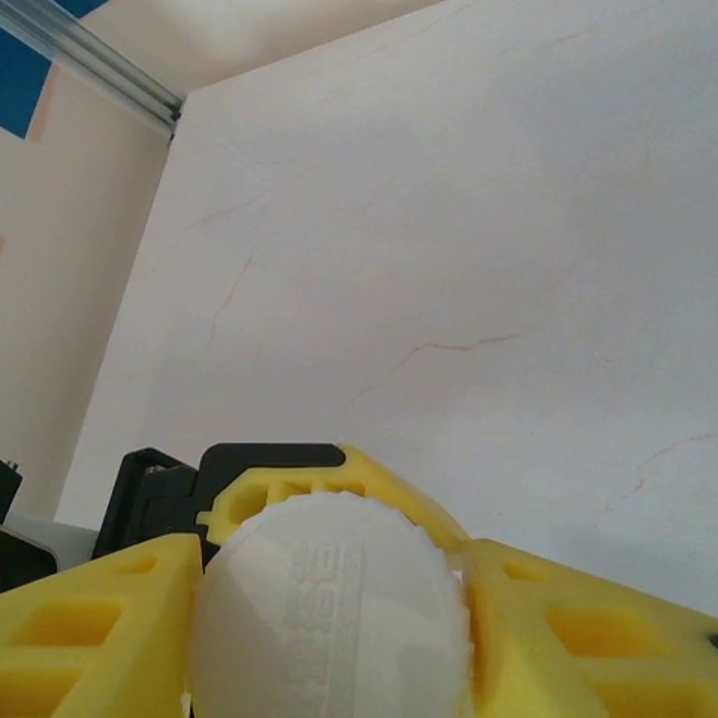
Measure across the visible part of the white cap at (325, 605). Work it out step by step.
Actual size ≈ 3.7 cm
Edge pixels: (196, 605), (464, 605)
Apparent size = 464 - 196 = 268 px
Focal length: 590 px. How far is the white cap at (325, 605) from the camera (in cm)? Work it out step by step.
Distance = focal length × actual size / apparent size = 590 × 3.7 / 268 = 8.1 cm
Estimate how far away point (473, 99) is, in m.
0.43
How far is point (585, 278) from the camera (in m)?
0.34
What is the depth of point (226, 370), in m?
0.52
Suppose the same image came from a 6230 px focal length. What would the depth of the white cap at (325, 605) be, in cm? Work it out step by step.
Distance = focal length × actual size / apparent size = 6230 × 3.7 / 268 = 86.0 cm
